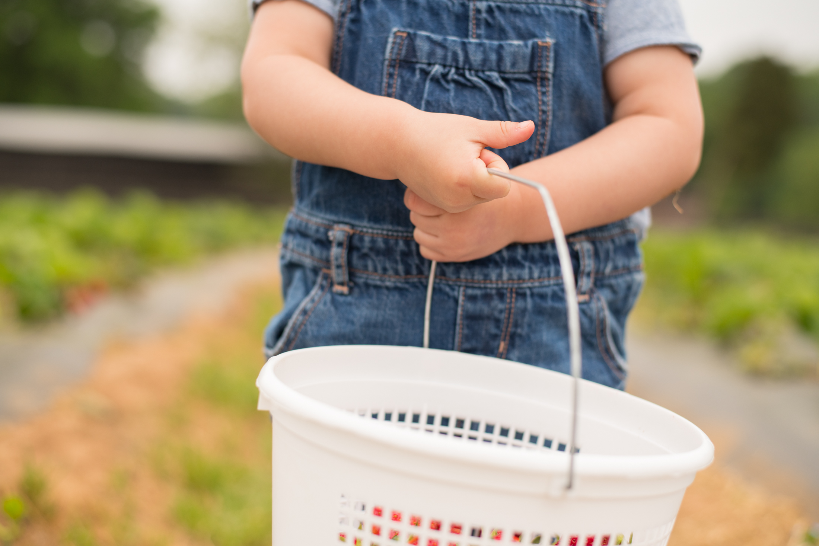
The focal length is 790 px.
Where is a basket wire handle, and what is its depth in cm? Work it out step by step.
Location: (568, 304)
Edges: (514, 176), (571, 488)
Apparent size = sqrt((571 - 514)**2 + (488 - 176)**2) = 317 px
Real size ~ 16.2 cm
Depth = focal length * real size / apparent size = 790 * 16.2 / 317 = 40.4 cm
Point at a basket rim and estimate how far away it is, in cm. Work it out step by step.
Location: (472, 450)
Edges: (260, 391), (708, 463)
Apparent size = sqrt((708 - 260)**2 + (463 - 391)**2) = 454 px
Real size ~ 21.7 cm
Depth = focal length * real size / apparent size = 790 * 21.7 / 454 = 37.8 cm
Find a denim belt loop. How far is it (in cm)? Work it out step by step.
Location: (340, 257)
Edges: (339, 223), (341, 294)
Apparent size = sqrt((341 - 339)**2 + (294 - 223)**2) = 71 px
Real size ~ 5.1 cm
Depth = focal length * real size / apparent size = 790 * 5.1 / 71 = 56.7 cm
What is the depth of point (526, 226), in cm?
54.6
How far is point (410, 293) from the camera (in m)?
0.57
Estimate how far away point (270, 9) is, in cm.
58.6
